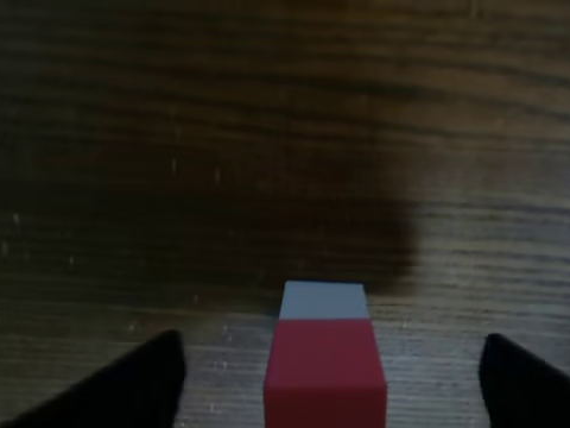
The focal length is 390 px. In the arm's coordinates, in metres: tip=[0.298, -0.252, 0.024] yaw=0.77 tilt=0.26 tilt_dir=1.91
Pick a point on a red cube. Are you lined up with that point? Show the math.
Red cube: at (325, 375)
Going straight down, the gripper lands at: (328, 357)
Offset right in the picture ≈ -0.001 m
Offset up in the picture ≈ 0.005 m, ignoring height (the point only appears below the landing spot because of the viewpoint)
Picture right, in the arm's axes = (cos(yaw), sin(yaw)) = (cos(0.77), sin(0.77)) = (0.718, 0.696)
Picture up, in the arm's axes = (-sin(yaw), cos(yaw)) = (-0.696, 0.718)
Move = offset right × picture right + offset up × picture up = -0.001 × (0.718, 0.696) + 0.005 × (-0.696, 0.718) = (-0.004, 0.003) m
Goal = tip + move = (0.298, -0.252) + (-0.004, 0.003) = (0.294, -0.249) m
Distance to move = √((-0.004)² + 0.003²) = 0.005 m
Lined up (within 0.02 m)? 0.005 < 0.02, so yes
